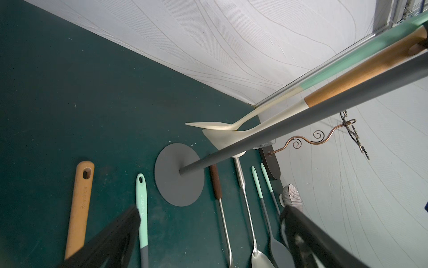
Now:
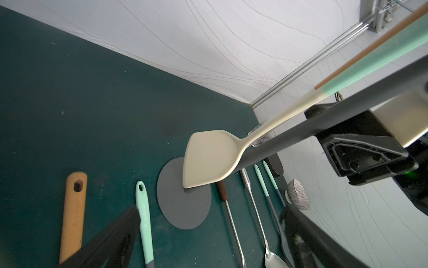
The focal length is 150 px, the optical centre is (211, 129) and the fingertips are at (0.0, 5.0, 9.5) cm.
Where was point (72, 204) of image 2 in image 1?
[80, 189]
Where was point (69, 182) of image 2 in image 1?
[79, 169]
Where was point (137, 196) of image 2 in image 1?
[137, 187]
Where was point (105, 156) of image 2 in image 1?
[111, 148]
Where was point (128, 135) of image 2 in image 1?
[132, 129]
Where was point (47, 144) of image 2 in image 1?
[61, 133]
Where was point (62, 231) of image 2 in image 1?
[71, 212]
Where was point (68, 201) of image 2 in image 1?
[78, 186]
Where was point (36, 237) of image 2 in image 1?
[49, 214]
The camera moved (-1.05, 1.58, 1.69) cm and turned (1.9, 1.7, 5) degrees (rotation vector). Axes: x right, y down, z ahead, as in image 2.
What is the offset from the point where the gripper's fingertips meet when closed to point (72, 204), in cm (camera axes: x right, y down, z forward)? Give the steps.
Match in image 1: (80, 189)
Lens distortion: small
Corrected for the turn = (80, 189) rotated by (-1.9, -1.7, -5) degrees = (76, 208)
Shift in x = 76 - 72 = 4 px, too small to triangulate
Depth by eye: about 19.1 cm
Right of the camera: about -17.8 cm
Down from the camera: about 9.0 cm
From the fingertips = (right, down, depth) - fingertips = (-17.8, 9.0, 19.1) - (0.0, 5.0, 9.5) = (-17.8, 4.0, 9.6) cm
Between the fingers? no
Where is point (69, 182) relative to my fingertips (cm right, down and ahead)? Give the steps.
Match in image 1: (79, 169)
Lens distortion: small
Corrected for the turn = (79, 169) rotated by (-1.9, -1.7, -5) degrees = (74, 188)
Shift in y = 188 - 182 = 6 px, too small to triangulate
Depth by eye: about 20.0 cm
Right of the camera: about -18.9 cm
Down from the camera: about 6.7 cm
From the fingertips = (right, down, depth) - fingertips = (-18.9, 6.7, 20.0) - (0.0, 5.0, 9.5) = (-18.9, 1.7, 10.5) cm
Between the fingers? no
